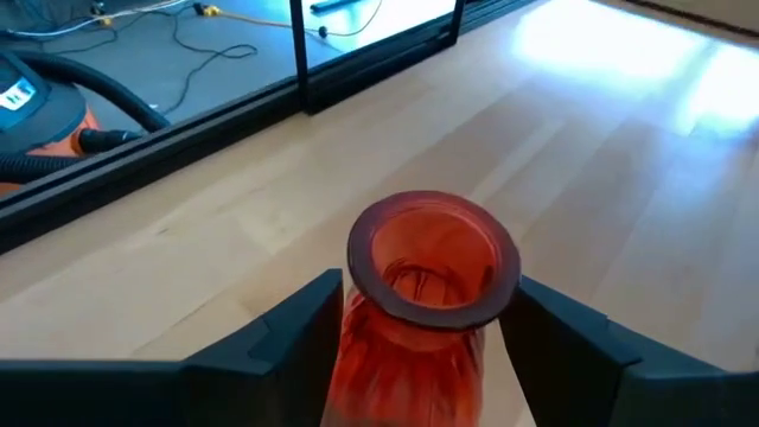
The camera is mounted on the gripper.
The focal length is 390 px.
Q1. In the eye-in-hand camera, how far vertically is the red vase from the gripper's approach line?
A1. 0.8 cm up

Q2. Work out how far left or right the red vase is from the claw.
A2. 0.4 cm right

